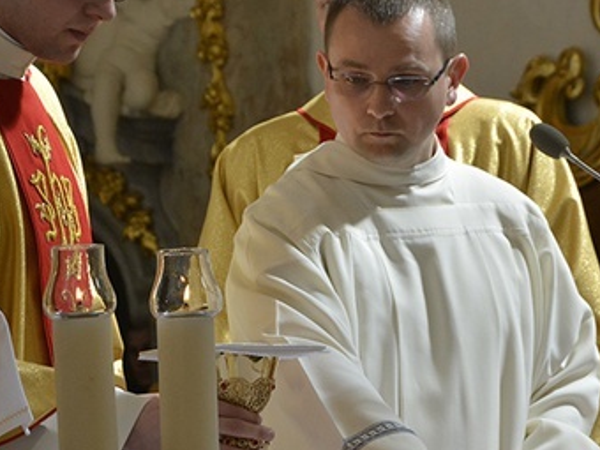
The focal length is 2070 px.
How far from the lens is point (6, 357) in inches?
117

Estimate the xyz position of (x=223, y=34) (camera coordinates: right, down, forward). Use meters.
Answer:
(-0.37, -0.92, 9.93)

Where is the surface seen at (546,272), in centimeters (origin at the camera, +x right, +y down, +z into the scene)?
(48, 9, 405)

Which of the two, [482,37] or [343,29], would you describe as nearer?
[343,29]

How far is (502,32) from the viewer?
8.74 meters

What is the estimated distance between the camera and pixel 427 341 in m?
3.89

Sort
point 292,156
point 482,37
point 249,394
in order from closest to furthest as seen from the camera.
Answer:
point 249,394
point 292,156
point 482,37

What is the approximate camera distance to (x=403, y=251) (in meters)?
3.95

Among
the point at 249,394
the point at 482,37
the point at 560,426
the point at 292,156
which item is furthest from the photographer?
the point at 482,37

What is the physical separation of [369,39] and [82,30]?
1.81 feet

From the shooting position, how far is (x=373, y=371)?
381 cm

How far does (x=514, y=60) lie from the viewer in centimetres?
869

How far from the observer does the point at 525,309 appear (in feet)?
13.1

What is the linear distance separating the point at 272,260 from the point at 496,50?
16.7 feet

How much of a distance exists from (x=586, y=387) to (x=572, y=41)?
467cm

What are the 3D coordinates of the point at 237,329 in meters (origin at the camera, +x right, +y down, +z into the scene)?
(-0.12, 0.19, 3.83)

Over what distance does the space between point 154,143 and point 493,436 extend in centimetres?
640

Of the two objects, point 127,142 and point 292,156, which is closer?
point 292,156

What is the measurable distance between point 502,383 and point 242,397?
0.95 meters

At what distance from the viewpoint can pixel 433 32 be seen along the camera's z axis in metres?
4.02

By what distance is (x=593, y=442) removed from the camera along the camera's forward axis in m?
4.16

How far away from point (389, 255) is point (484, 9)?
198 inches
